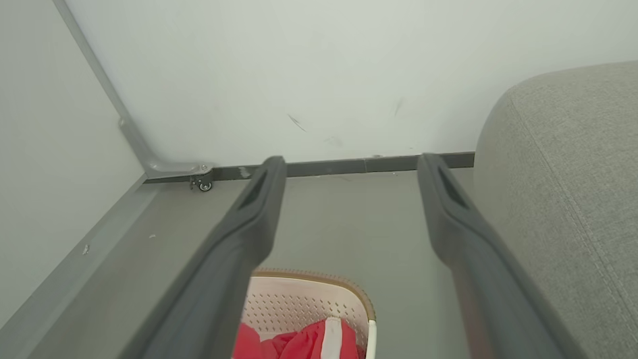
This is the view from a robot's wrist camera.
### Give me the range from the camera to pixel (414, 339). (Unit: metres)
0.565 m

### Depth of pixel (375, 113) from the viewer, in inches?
32.0 in

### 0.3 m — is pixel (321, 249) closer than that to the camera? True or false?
False

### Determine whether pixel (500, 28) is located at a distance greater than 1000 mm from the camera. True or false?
False

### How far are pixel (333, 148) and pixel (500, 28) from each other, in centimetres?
47.8 cm

